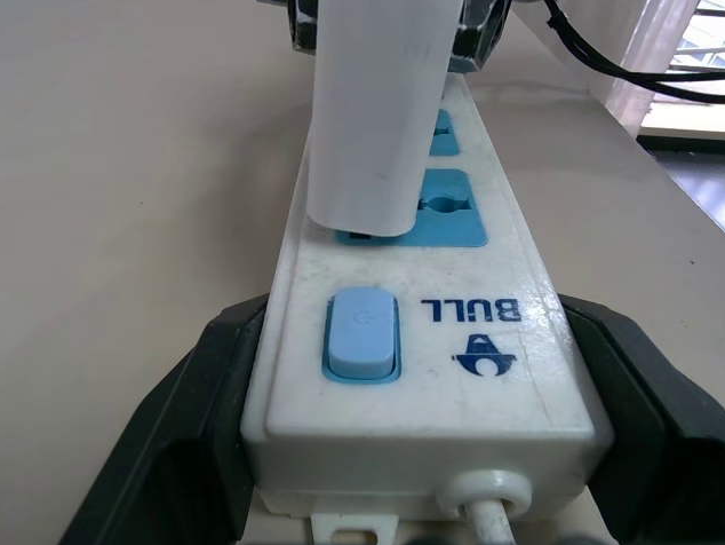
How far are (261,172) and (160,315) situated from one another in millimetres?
73

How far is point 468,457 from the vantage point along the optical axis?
0.07 meters

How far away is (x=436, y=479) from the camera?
2.94 inches

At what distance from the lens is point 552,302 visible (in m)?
0.09

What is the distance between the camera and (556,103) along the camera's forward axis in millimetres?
229

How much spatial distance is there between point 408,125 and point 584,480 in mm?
66

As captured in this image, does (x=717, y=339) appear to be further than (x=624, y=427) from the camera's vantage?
Yes

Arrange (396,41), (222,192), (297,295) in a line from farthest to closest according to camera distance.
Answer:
(222,192) → (297,295) → (396,41)

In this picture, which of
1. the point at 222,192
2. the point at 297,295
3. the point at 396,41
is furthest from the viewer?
the point at 222,192

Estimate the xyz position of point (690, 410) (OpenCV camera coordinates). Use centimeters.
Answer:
(4.4, 1.9, 6.0)

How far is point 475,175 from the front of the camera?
0.12 metres

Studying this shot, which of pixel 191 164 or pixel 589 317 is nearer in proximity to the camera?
pixel 589 317

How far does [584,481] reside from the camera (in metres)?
0.07

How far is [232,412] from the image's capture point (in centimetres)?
6.7

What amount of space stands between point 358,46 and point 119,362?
0.09 metres

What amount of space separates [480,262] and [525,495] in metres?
0.04

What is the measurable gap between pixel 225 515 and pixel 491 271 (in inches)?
2.51

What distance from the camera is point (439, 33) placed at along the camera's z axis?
0.07 m

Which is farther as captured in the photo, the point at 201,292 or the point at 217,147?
the point at 217,147

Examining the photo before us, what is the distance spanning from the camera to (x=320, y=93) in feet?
0.24

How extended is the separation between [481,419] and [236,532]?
0.04 meters

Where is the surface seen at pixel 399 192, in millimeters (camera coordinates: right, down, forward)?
(7, -15, 84)

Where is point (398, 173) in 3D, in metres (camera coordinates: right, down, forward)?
(0.006, -0.018, 0.080)
